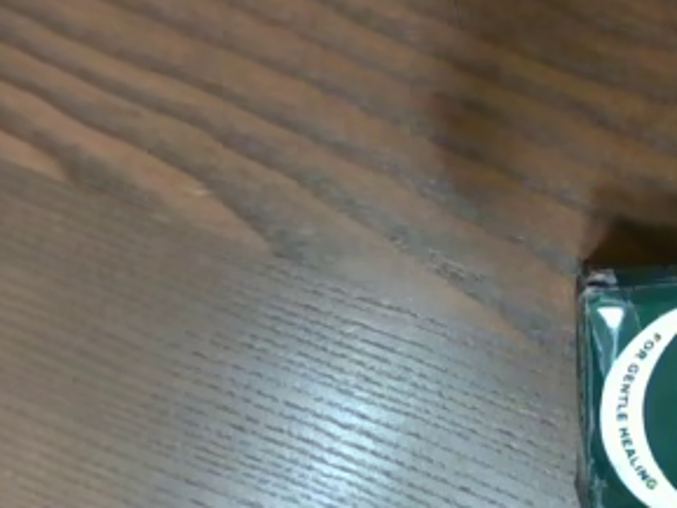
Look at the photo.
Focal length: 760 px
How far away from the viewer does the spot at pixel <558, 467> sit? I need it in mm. About 198mm.
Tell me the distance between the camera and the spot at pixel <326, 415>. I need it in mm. Roughly 214mm.
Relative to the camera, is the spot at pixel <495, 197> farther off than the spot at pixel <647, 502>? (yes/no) yes
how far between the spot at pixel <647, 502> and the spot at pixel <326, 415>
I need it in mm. That's roughly 89mm.
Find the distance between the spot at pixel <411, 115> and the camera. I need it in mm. The depth is 197mm.
